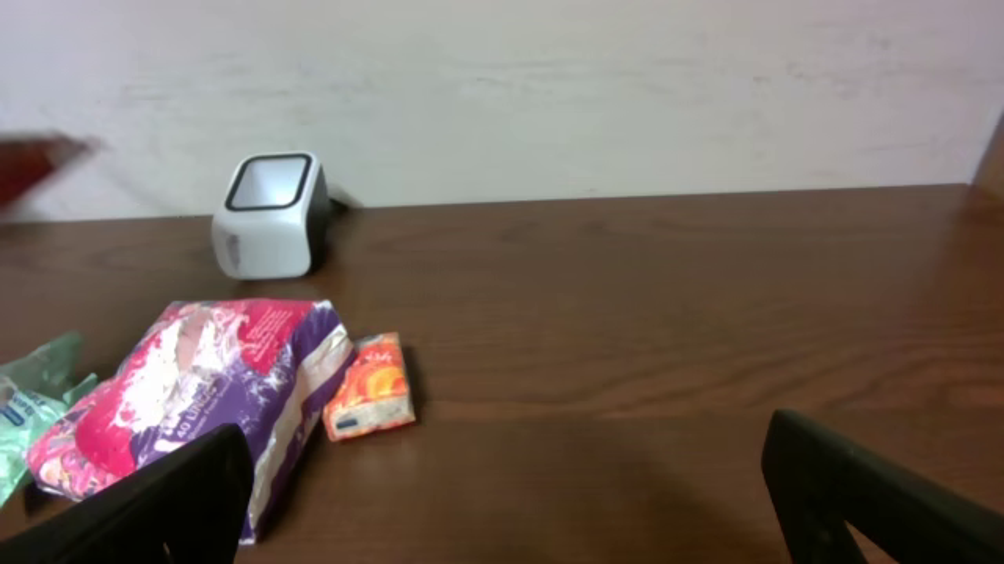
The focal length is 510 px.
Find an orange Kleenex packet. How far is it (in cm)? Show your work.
Pixel: (371, 408)
Edges: (356, 357), (371, 431)
Size in the image = sqrt((371 - 356)^2 + (431 - 357)^2) = 76 px
Actual size: about 4.6 cm
Depth = focal length * actual size / size in the image = 510 * 4.6 / 76 = 30.9 cm
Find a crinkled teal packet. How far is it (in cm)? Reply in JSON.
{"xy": [40, 392], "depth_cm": 30.6}
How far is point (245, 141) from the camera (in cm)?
57.5
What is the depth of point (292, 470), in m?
0.28
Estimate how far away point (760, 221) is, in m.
0.54
